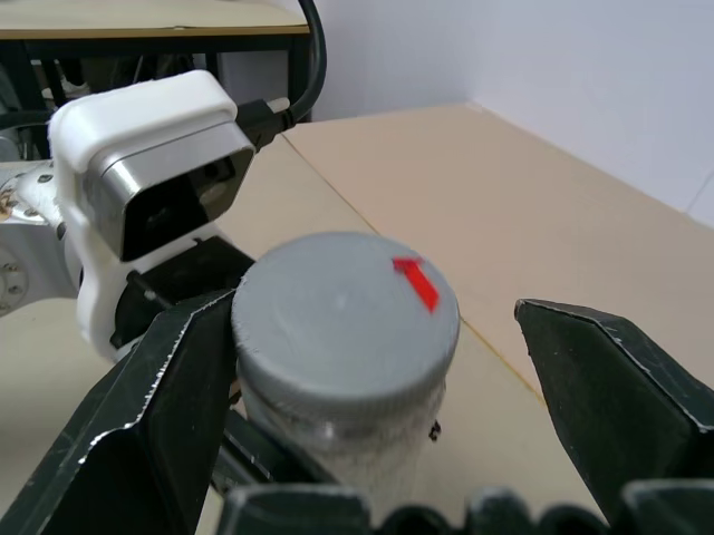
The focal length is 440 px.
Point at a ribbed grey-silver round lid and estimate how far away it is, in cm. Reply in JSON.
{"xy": [340, 340], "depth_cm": 8.6}
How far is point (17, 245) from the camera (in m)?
0.175
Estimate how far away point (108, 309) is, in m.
0.146
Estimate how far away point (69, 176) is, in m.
0.110
